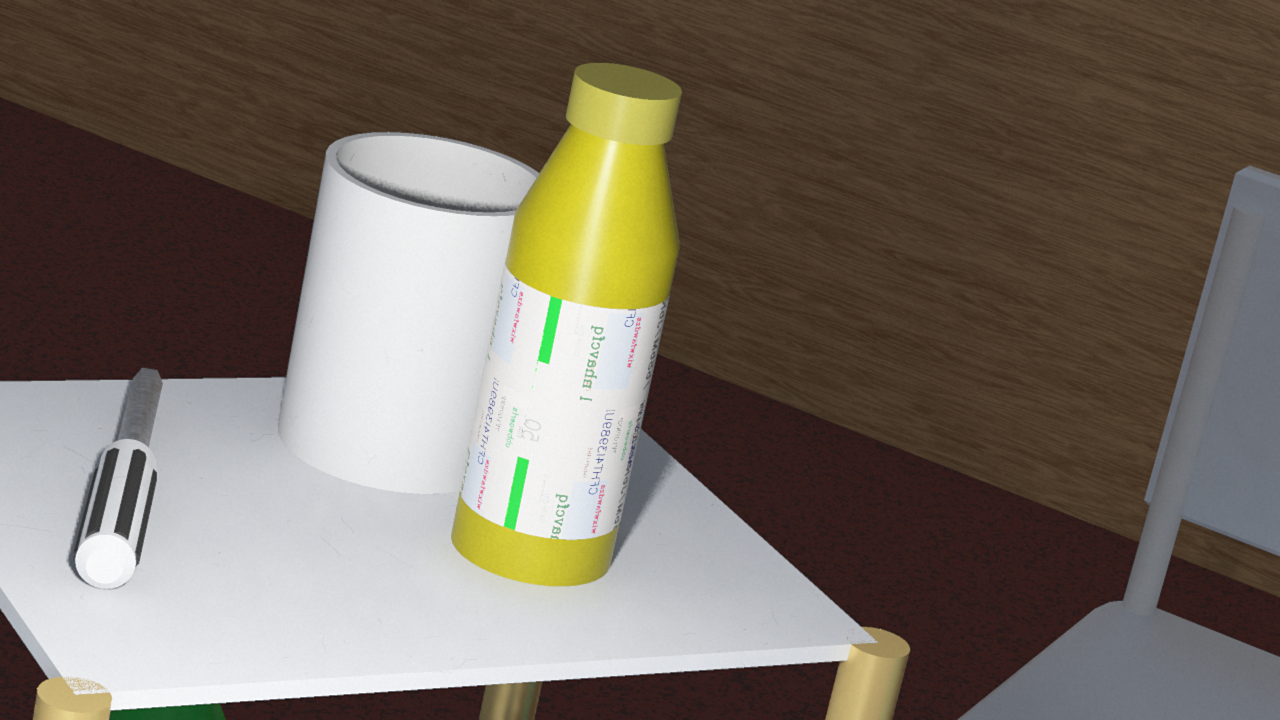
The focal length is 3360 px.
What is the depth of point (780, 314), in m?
4.359
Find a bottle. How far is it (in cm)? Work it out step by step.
Position in the image: (574, 338)
Edge pixels: (525, 582), (630, 66)
Span in pixels = sqrt((630 - 525)**2 + (582 - 66)**2) = 527 px
Physical span ~ 14.9 cm
Distance = focal length * physical span / span in pixels = 3360 * 14.9 / 527 = 95.0 cm
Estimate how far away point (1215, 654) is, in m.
2.770
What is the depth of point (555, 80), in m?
4.440
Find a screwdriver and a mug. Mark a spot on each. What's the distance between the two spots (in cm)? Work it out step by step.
Screwdriver: pixel (121, 493), depth ~ 91.5 cm
Mug: pixel (398, 308), depth ~ 97.2 cm
Difference across the image ~ 8.8 cm
Depth difference = 97.2 - 91.5 = 5.7 cm
Distance = sqrt(difference across the image**2 + depth difference**2) = sqrt(8.8**2 + 5.7**2) = 10.5 cm
